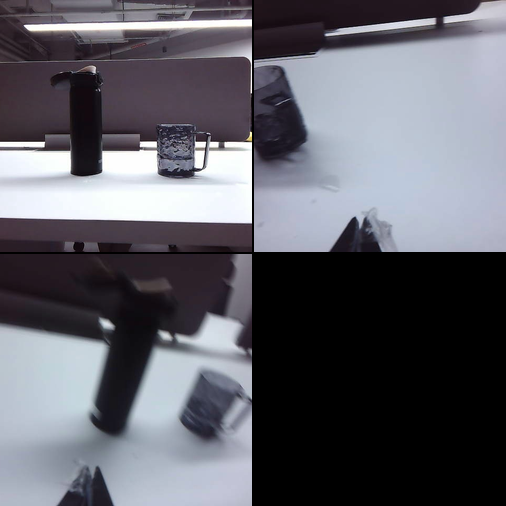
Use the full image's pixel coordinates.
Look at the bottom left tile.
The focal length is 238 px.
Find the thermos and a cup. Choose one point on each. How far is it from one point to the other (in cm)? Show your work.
Thermos: pixel (125, 367), depth ≈ 31.5 cm
Cup: pixel (209, 403), depth ≈ 39.9 cm
Offset in the image plane ≈ 15.5 cm
Depth offset = 39.9 - 31.5 = 8.4 cm
Straight-line distance = √(offset in the image plane² + depth offset²) = √(15.5² + 8.4²) = 17.6 cm
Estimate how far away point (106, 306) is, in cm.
74.3
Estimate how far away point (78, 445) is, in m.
0.328
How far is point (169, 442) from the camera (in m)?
0.387
